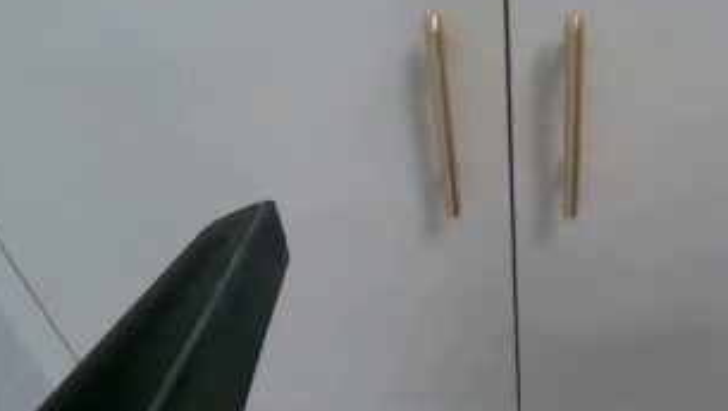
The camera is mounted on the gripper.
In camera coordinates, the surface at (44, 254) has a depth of 61.0 cm.
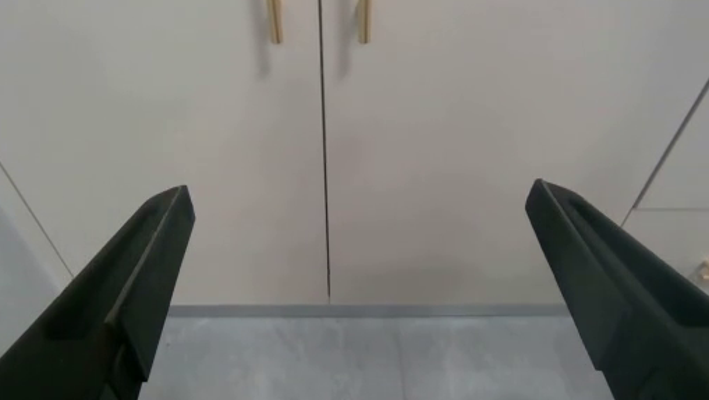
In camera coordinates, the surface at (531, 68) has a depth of 44.9 cm.
